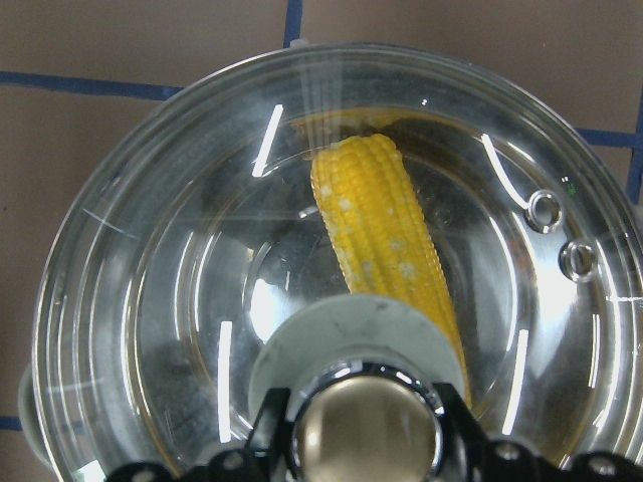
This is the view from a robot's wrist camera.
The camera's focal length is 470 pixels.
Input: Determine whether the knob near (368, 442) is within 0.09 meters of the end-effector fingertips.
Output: yep
